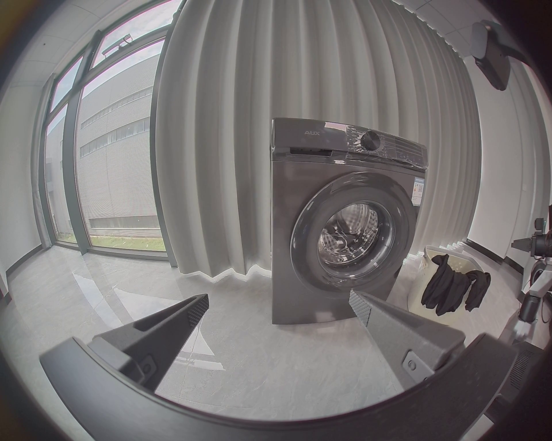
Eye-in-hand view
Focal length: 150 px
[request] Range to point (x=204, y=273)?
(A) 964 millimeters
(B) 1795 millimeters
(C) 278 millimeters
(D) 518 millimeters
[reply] (A)
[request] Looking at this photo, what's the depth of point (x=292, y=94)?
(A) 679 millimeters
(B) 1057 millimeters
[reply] (A)
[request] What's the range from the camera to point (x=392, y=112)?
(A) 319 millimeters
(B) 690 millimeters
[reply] (B)
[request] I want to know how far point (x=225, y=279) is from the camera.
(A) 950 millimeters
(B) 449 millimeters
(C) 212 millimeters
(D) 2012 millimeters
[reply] (A)
